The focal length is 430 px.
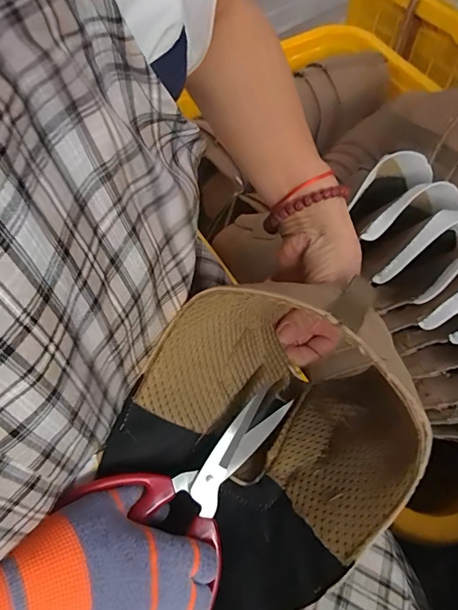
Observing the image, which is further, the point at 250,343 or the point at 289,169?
the point at 289,169

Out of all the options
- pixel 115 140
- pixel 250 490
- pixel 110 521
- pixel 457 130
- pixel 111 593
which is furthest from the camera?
pixel 457 130

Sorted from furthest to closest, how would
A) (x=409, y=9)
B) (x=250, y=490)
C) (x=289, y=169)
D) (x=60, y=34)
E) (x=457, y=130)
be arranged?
1. (x=409, y=9)
2. (x=457, y=130)
3. (x=289, y=169)
4. (x=250, y=490)
5. (x=60, y=34)

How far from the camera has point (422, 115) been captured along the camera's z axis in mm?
531

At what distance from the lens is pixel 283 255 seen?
0.36 metres

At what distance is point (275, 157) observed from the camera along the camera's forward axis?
1.135ft

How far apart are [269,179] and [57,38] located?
0.758ft

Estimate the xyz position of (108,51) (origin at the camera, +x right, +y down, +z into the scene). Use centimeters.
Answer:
(-4.5, -9.4, 16.7)

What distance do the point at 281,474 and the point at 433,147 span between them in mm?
418

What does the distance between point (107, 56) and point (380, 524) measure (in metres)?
0.26

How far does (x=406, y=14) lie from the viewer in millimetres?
961

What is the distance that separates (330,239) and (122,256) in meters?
0.20

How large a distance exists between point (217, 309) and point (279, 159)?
0.14 meters

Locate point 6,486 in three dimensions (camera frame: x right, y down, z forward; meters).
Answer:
(-0.087, 0.071, 0.164)

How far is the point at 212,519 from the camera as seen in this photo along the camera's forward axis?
26.6 cm

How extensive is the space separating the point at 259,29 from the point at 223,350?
239 mm

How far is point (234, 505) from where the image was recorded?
0.29 m

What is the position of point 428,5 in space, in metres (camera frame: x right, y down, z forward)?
(0.402, -0.600, 0.914)

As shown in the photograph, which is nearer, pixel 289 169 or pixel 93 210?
pixel 93 210

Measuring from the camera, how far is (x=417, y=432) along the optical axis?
21.8 cm

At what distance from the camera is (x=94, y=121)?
160 millimetres

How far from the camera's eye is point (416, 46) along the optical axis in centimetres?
100.0

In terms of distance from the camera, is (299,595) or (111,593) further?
(299,595)
